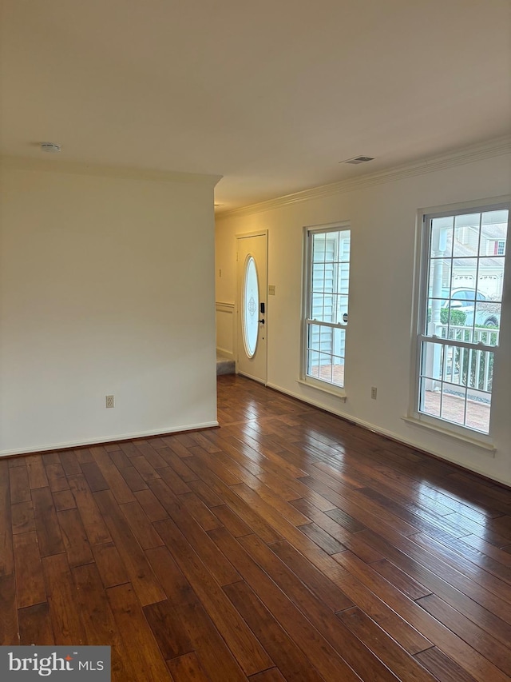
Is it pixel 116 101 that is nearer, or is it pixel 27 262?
pixel 116 101

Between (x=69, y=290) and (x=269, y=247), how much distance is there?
289 centimetres

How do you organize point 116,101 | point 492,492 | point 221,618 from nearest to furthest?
point 221,618, point 116,101, point 492,492

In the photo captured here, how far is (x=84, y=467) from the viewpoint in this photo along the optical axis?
12.4 feet

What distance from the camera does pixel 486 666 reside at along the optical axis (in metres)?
1.87

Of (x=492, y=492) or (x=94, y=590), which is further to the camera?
(x=492, y=492)

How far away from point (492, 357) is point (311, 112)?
85.2 inches

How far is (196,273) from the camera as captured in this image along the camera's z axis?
4520mm

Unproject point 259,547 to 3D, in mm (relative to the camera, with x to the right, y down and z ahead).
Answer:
(20, 1145, 2678)

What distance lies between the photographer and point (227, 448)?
13.8 ft

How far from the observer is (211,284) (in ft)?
15.0

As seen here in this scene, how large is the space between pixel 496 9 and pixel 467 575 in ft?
8.11

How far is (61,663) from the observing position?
1.87 meters

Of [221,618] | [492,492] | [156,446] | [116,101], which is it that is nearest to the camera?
[221,618]

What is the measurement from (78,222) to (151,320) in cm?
102

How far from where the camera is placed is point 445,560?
101 inches

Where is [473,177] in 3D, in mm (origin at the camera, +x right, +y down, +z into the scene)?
(1602, -1205, 3547)

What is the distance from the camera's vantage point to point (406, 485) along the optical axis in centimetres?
347

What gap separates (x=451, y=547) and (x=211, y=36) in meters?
2.77

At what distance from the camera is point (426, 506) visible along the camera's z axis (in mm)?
3164

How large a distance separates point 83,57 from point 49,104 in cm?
68

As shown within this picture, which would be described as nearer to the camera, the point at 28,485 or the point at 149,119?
the point at 149,119

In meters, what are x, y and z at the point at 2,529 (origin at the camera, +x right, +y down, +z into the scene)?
(-1.49, 1.11, 2.84)
